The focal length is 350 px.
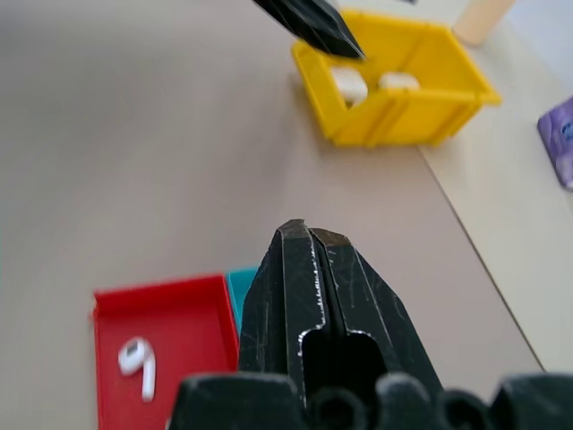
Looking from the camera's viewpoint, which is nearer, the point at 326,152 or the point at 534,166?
the point at 326,152

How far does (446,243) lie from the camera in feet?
1.007

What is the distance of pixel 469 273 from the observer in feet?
0.970

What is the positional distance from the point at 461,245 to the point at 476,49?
40.2 cm

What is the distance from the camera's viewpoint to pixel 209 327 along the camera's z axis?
0.693 feet

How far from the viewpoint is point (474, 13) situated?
0.521m

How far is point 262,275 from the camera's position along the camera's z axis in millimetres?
70

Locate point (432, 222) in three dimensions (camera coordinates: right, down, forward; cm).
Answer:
(13.6, 0.7, 31.6)

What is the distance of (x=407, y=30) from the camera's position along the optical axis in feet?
1.177

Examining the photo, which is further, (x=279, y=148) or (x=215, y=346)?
(x=279, y=148)

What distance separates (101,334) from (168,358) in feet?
0.128

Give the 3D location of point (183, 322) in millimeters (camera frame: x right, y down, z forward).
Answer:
(-57, 64, 209)

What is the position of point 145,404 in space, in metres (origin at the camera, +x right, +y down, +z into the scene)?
(-0.070, 0.098, 0.182)

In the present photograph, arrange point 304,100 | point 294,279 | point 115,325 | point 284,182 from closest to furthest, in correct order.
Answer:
point 294,279 → point 115,325 → point 284,182 → point 304,100

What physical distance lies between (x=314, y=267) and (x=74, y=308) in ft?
0.606

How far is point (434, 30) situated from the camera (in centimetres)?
37.0

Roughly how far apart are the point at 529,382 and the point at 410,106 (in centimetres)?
28.3

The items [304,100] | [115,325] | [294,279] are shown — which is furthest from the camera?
[304,100]

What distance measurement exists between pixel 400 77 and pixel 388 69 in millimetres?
17

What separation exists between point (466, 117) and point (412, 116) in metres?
0.063

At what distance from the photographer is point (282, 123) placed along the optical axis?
327 mm

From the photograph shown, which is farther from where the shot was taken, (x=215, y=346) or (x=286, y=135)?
(x=286, y=135)

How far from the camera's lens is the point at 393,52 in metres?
0.374
